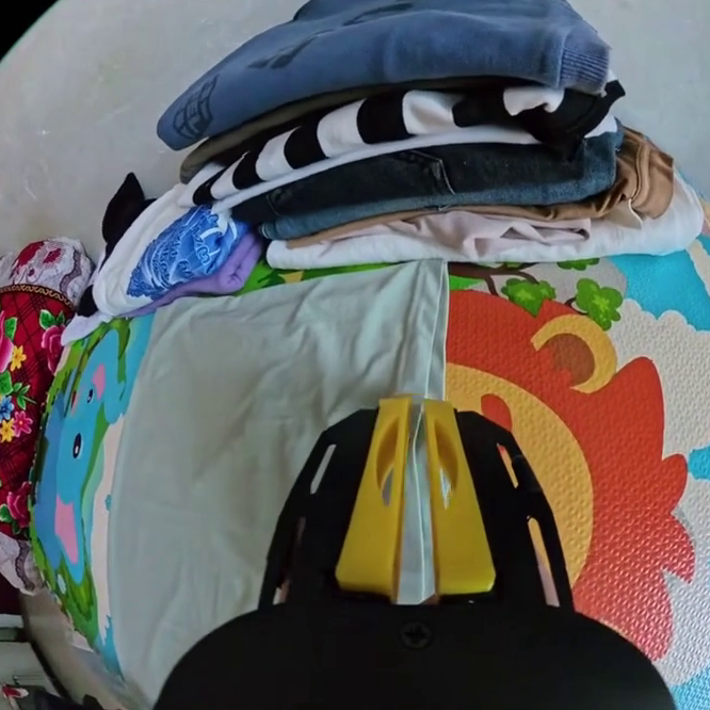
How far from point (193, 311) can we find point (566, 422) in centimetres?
55.6

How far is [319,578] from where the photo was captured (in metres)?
0.05

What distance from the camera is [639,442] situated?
0.18 meters

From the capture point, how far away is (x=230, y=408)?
371mm

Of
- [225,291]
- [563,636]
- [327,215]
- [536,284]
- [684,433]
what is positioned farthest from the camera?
[225,291]

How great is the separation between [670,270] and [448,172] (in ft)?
1.03

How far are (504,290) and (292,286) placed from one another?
0.28m

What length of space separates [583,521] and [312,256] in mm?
457

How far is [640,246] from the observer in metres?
0.24

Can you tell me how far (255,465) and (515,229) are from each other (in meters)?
0.39

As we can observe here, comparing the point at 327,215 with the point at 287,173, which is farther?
the point at 327,215

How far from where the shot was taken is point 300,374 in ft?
1.15

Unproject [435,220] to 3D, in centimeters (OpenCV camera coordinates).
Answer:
(8.5, -15.7, 32.2)

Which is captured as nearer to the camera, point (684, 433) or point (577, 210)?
point (684, 433)

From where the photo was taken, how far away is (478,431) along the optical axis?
0.294ft

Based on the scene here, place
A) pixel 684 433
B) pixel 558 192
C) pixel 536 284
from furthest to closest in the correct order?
pixel 536 284 → pixel 558 192 → pixel 684 433

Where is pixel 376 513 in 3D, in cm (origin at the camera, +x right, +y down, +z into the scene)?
(0.4, 3.9, 6.8)

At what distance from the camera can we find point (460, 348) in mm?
302

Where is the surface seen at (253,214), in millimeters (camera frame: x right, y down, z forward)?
(-148, -198, 403)

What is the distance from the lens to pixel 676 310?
21.6 centimetres

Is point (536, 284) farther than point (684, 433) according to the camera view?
Yes

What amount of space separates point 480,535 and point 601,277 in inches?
14.66

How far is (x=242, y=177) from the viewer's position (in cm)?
32.5
